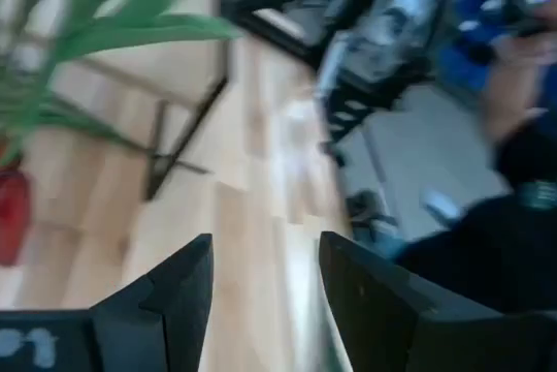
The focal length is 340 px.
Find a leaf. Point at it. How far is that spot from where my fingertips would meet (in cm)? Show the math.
Where the fingertips would meet: at (270, 247), depth ≈ 11.0 cm
Leaf: at (171, 27), depth ≈ 17.9 cm
Forward = object depth − fingertip depth = 17.9 − 11.0 = 6.9 cm
Right of the fingertips ≈ -4.6 cm
Down from the fingertips ≈ -10.6 cm
Straight-line distance = √(forward² + right² + down²) = √(6.9² + (-4.6)² + (-10.6)²) = 13.5 cm
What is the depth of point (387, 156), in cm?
279.8
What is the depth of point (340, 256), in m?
0.088
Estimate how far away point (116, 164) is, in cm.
36.8
